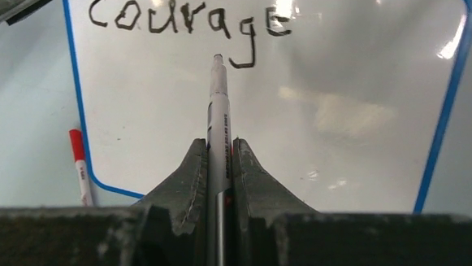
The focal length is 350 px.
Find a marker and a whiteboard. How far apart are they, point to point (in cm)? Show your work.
Marker: pixel (85, 186), depth ≈ 37.6 cm
Whiteboard: pixel (346, 45), depth ≈ 22.9 cm
Difference across the image ≈ 26.2 cm
Depth difference = 37.6 - 22.9 = 14.7 cm
Distance = √(difference across the image² + depth difference²) = √(26.2² + 14.7²) = 30.0 cm
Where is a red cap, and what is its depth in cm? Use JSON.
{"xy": [73, 141], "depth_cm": 40.2}
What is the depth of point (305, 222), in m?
0.03
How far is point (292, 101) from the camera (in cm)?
25.5
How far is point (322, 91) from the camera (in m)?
0.25
